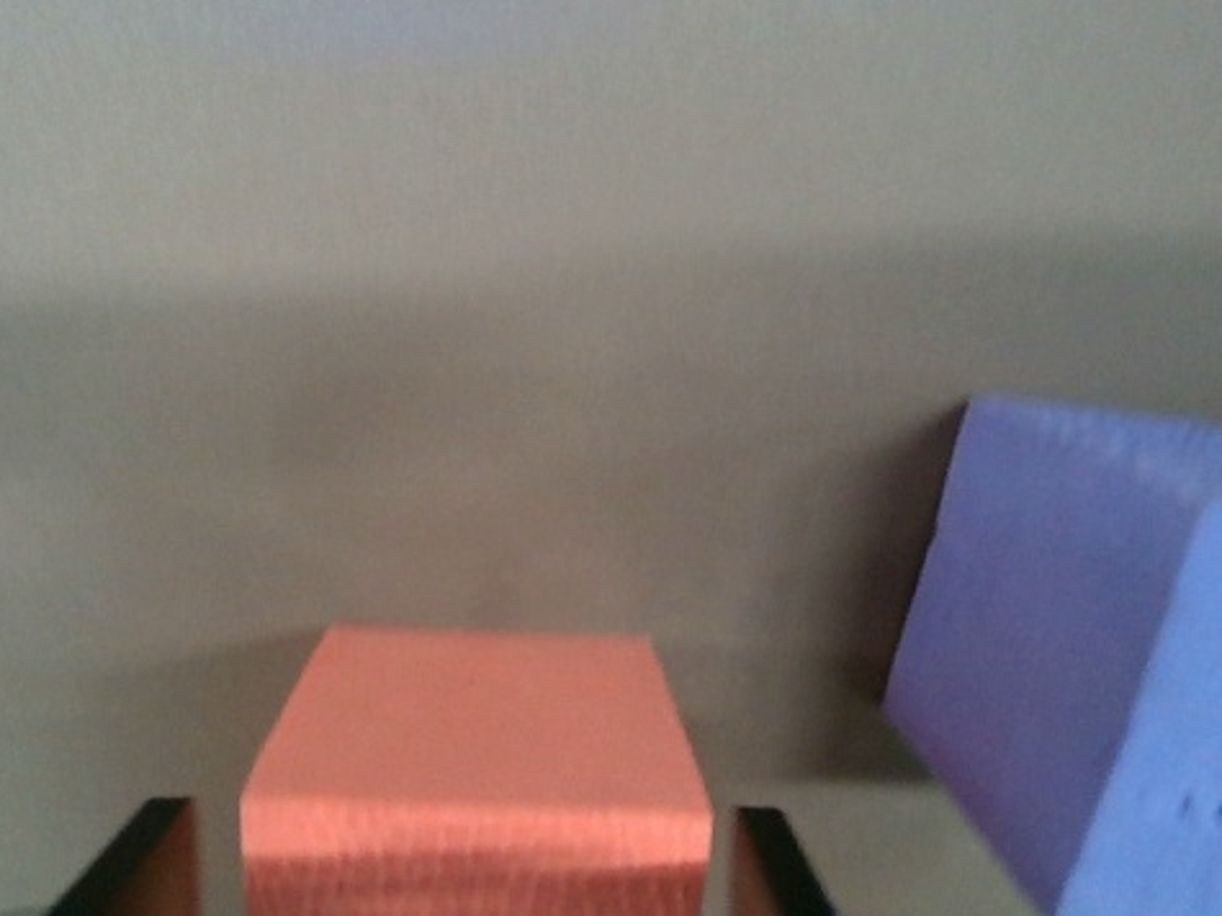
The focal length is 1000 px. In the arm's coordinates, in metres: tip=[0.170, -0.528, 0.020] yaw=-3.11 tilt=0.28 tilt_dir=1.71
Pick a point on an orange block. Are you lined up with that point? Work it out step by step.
Orange block: at (466, 888)
Where the gripper would land: (465, 864)
Offset right in the image ≈ 0.002 m
Offset up in the image ≈ 0.027 m, ignoring height (the point only appears below the landing spot because of the viewpoint)
Image right, in the arm's axes = (cos(yaw), sin(yaw)) = (cos(-3.11), sin(-3.11)) = (-1.000, -0.032)
Image up, in the arm's axes = (-sin(yaw), cos(yaw)) = (0.032, -1.000)
Move = offset right × image right + offset up × image up = 0.002 × (-1.000, -0.032) + 0.027 × (0.032, -1.000) = (-0.001, -0.027) m
Target = tip + move = (0.170, -0.528) + (-0.001, -0.027) = (0.169, -0.555) m
Distance to move = √((-0.001)² + (-0.027)²) = 0.027 m
Lined up (within 0.02 m)? 0.027 ≥ 0.02, so no
